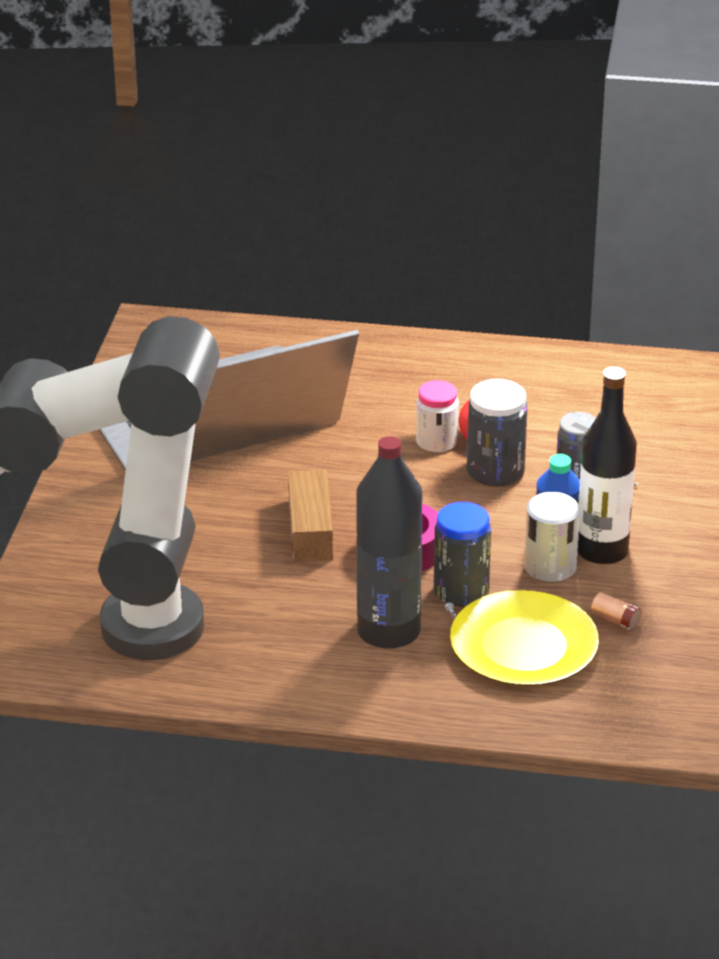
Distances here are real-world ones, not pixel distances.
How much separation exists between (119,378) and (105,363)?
0.05 metres

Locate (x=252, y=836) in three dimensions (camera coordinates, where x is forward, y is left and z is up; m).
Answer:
(4.169, 0.186, -0.620)

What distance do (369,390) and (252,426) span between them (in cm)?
25.3

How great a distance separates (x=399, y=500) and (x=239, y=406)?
1.679 ft

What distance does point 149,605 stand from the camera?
3.22 m

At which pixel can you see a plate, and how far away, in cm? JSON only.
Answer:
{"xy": [524, 637], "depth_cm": 329.5}

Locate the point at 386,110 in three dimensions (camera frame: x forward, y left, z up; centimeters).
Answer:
(643.8, -7.2, 98.8)

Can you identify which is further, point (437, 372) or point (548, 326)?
point (548, 326)

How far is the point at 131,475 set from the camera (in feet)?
10.28

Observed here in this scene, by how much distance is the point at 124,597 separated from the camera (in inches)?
126.64

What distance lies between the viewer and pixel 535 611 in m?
3.34

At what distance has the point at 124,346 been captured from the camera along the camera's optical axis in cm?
392.0

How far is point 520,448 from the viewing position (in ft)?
11.70

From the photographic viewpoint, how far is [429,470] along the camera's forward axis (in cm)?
362.8

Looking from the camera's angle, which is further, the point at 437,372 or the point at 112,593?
the point at 437,372

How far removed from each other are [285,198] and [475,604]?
2.87 metres

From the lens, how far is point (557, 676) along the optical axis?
3208mm

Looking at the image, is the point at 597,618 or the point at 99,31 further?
the point at 99,31
